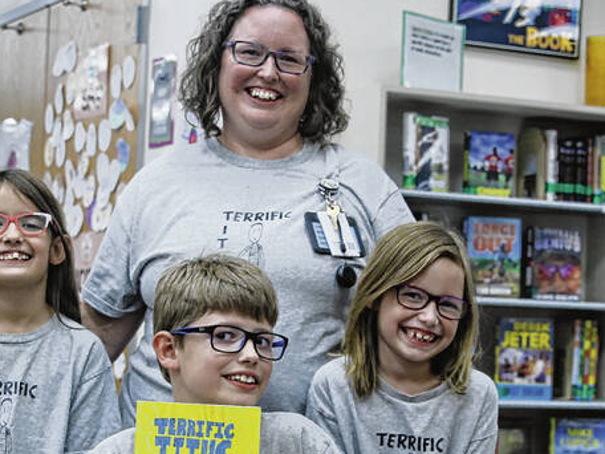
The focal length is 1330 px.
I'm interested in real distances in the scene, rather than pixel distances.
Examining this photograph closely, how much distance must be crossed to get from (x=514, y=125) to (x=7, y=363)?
262 cm

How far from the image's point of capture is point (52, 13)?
16.8 ft

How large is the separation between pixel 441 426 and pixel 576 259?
246cm

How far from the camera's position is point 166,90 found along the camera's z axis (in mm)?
4181

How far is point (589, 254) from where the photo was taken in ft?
14.3

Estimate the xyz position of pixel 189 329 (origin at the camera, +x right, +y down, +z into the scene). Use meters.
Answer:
(-0.15, 0.13, 1.74)

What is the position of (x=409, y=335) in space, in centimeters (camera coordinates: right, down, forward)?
(15, 15, 186)

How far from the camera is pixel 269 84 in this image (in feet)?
7.13

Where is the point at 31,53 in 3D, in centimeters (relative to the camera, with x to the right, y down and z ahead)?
(-107, -68, 528)

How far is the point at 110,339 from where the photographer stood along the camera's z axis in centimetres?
232

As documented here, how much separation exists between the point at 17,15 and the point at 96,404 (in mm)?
3756

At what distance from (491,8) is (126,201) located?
234cm

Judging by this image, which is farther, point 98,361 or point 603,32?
point 603,32

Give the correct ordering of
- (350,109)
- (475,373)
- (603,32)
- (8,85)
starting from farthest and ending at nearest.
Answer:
(8,85) → (603,32) → (350,109) → (475,373)

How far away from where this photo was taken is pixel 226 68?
2209 millimetres

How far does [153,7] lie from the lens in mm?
4358

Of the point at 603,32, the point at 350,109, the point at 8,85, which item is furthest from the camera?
the point at 8,85

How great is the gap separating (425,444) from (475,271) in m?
2.21

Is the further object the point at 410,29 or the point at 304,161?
the point at 410,29

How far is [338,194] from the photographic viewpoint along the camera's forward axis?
7.27ft

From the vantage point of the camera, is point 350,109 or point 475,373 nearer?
point 475,373

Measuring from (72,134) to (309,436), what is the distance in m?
3.27

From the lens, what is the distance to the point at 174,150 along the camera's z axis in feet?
7.70
